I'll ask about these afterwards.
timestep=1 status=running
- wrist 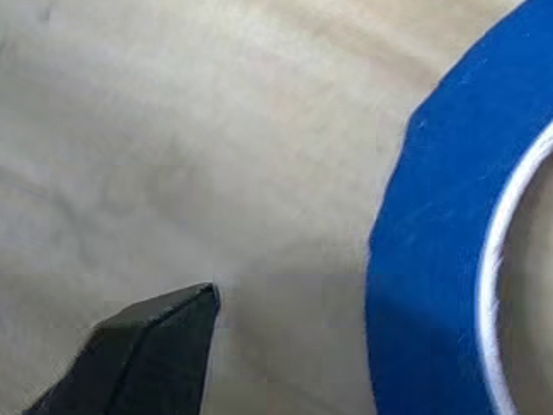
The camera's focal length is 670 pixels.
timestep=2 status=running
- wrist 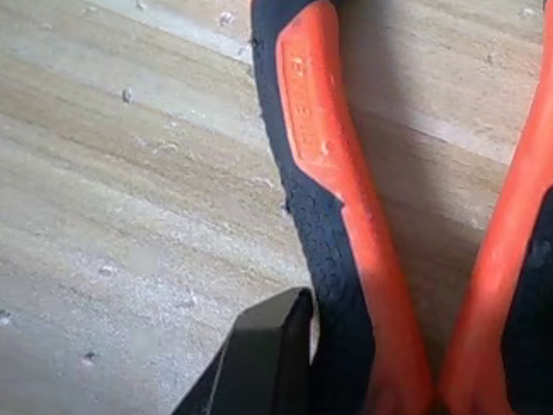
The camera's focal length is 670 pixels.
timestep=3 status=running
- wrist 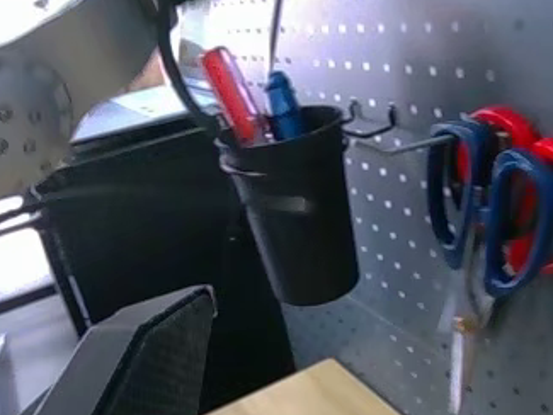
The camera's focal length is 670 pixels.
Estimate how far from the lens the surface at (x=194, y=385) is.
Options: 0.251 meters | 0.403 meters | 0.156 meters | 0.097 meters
0.097 meters
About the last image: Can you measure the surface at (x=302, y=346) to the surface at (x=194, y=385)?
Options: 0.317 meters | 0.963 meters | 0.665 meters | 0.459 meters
0.665 meters
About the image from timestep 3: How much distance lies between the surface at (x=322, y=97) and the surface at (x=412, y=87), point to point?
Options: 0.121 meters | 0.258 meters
0.121 meters
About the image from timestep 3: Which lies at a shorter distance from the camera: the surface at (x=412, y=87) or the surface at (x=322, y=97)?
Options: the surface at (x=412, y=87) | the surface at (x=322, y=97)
the surface at (x=412, y=87)
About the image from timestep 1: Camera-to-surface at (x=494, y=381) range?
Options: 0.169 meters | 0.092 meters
0.092 meters
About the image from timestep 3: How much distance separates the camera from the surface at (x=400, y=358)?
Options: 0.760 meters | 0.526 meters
0.526 meters
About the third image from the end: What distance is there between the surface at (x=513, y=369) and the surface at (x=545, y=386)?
0.006 meters.
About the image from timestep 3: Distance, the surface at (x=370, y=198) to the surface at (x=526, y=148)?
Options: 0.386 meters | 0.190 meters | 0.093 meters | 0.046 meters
0.190 meters
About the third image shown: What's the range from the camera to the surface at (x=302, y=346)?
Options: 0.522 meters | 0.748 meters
0.748 meters
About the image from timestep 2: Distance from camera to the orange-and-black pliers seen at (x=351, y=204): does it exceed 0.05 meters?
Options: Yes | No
Yes
